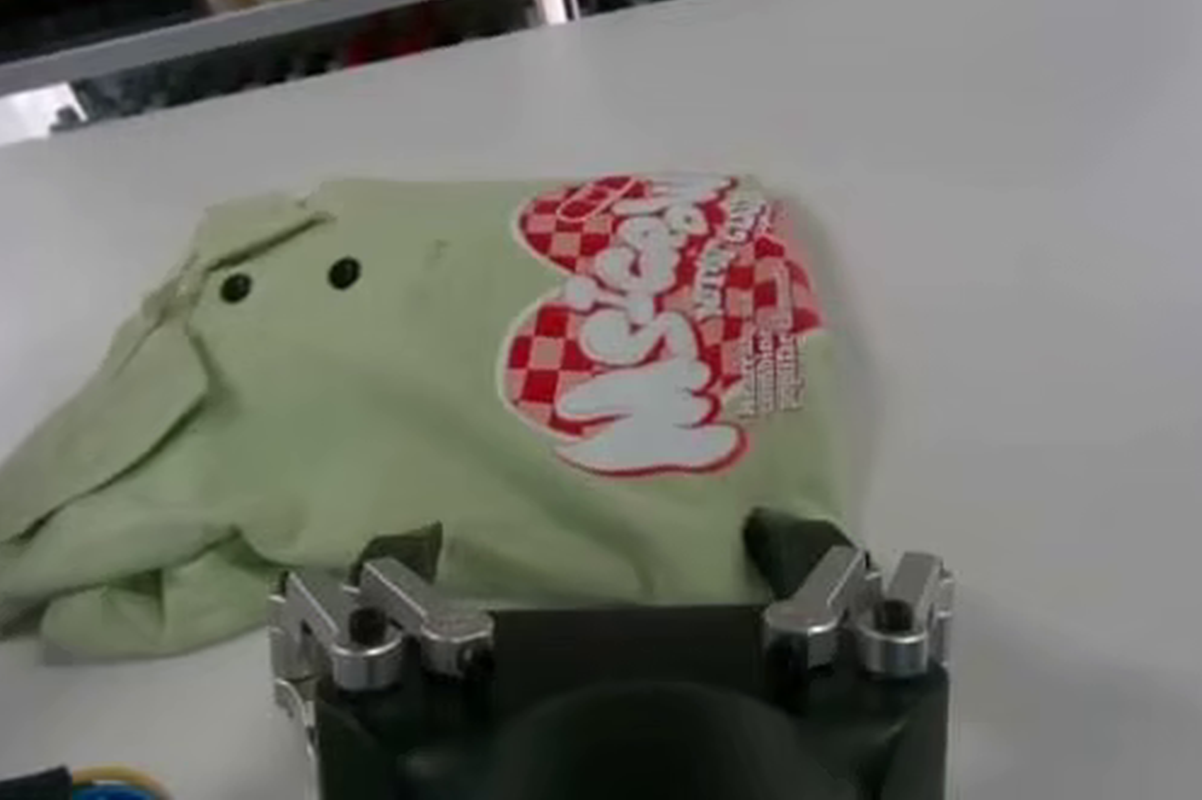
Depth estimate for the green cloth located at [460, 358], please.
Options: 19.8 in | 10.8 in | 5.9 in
10.8 in
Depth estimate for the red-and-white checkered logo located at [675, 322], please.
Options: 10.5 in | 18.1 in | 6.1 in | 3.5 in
10.5 in
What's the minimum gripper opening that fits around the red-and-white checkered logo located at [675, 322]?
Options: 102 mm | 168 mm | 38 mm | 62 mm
102 mm
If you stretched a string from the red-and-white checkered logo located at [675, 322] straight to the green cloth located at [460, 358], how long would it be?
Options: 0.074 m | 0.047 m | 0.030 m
0.074 m
